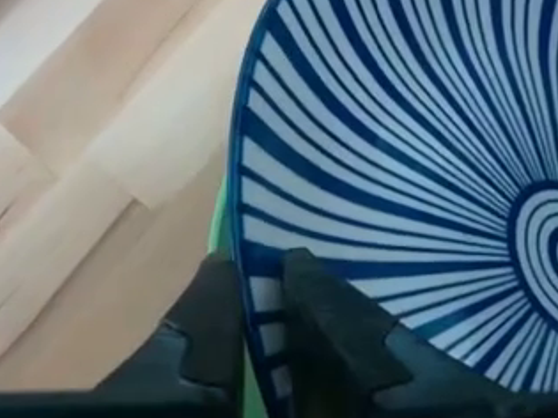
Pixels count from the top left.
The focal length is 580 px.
Question: Is the surface at (459, 374) more remote from the camera than the surface at (131, 4)?
(a) Yes
(b) No
Answer: b

Question: From the camera, how far is the surface at (68, 121)?
(a) 15 cm
(b) 11 cm
(c) 21 cm
Answer: c

Question: From the camera, how far is the surface at (188, 38)?
(a) 64 cm
(b) 45 cm
(c) 22 cm
(d) 32 cm
Answer: c

Question: Estimate how far from the lens the surface at (271, 239) is.
(a) 4 cm
(b) 20 cm
(c) 6 cm
(d) 11 cm
Answer: d

Question: Looking at this photo, what's the depth of the surface at (38, 54)?
(a) 22 cm
(b) 38 cm
Answer: a

Question: What distance is there between the surface at (271, 239) and the surface at (459, 374)?
(a) 5 cm
(b) 10 cm
(c) 3 cm
Answer: a

Question: Please tell me the depth of the surface at (23, 227) as seen from the camera.
(a) 6 cm
(b) 11 cm
(c) 21 cm
Answer: c

